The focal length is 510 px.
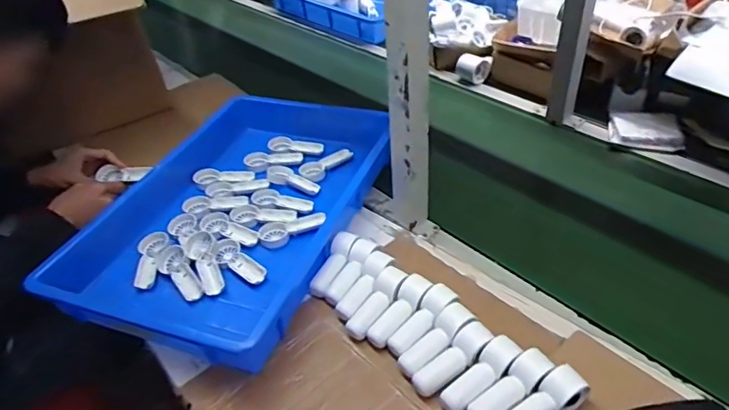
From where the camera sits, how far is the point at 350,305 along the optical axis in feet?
2.229

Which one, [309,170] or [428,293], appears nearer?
[428,293]

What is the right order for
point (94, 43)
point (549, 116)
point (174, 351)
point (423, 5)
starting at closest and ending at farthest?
1. point (423, 5)
2. point (174, 351)
3. point (94, 43)
4. point (549, 116)

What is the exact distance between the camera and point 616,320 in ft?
3.023

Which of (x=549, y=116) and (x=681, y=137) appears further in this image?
(x=549, y=116)

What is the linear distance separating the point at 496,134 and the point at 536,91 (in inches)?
7.20

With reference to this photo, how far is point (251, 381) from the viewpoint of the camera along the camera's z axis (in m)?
0.627

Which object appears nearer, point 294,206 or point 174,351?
point 174,351

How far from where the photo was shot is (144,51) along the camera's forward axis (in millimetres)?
1061

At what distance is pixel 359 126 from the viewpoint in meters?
1.058

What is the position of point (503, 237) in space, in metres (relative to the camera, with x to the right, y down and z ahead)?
(0.253, 0.059, 0.923)

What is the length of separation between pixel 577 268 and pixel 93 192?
34.36 inches

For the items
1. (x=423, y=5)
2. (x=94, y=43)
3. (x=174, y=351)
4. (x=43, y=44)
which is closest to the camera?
(x=423, y=5)

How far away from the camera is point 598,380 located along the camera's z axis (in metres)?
0.579

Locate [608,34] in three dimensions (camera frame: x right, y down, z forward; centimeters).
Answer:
(50.0, -35.0, 103.4)

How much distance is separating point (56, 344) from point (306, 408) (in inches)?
25.02

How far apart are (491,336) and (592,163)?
0.530 meters

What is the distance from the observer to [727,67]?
79.5 centimetres

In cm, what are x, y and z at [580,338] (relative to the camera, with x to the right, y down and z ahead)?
(27.0, 16.7, 63.1)

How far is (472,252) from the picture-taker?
77.0 centimetres

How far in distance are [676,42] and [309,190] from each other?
0.689 m

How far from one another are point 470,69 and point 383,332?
2.439ft

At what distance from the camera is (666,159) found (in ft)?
3.013
